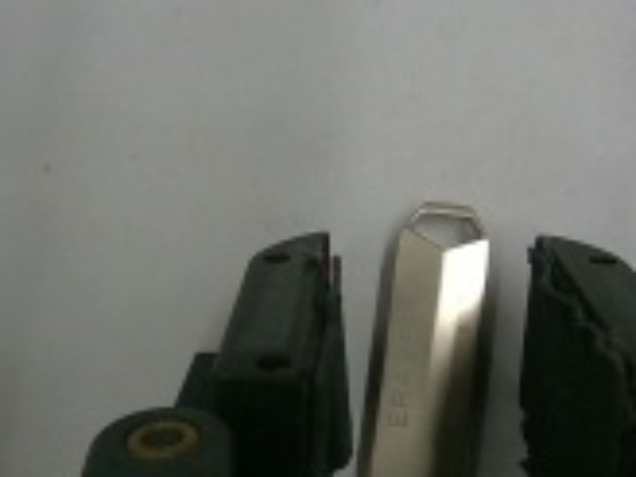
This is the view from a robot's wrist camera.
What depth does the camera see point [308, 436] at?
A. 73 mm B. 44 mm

A.

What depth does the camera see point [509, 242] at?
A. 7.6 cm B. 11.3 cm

B.

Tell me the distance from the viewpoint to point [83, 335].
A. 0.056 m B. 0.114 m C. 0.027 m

B.

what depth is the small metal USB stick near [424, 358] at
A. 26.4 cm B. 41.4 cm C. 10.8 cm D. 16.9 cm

C.

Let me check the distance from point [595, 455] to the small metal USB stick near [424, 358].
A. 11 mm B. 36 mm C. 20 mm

B.

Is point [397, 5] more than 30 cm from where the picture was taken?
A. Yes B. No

B.

